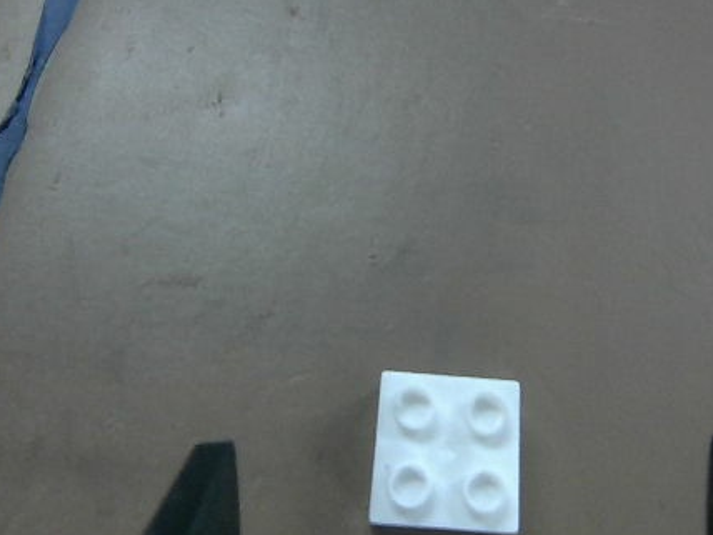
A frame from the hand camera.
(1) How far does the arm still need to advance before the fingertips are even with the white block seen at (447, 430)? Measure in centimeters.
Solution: 1cm
